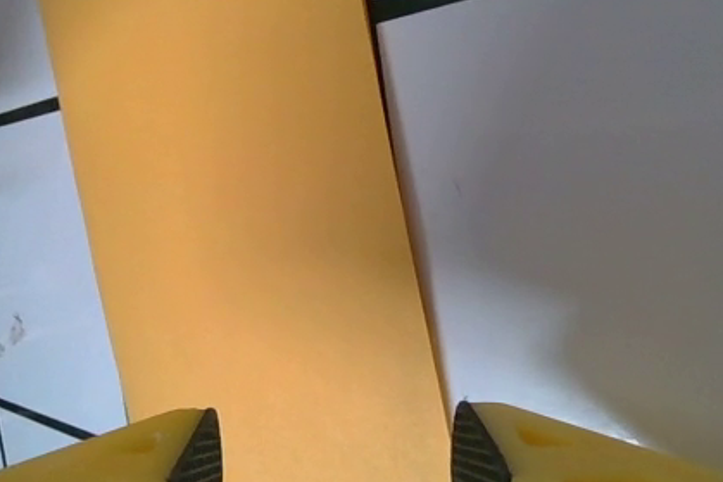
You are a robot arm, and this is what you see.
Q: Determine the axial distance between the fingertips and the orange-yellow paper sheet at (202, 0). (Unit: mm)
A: roughly 75 millimetres
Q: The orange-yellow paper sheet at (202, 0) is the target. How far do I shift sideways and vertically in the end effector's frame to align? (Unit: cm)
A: left: 2.7 centimetres, then up: 4.4 centimetres
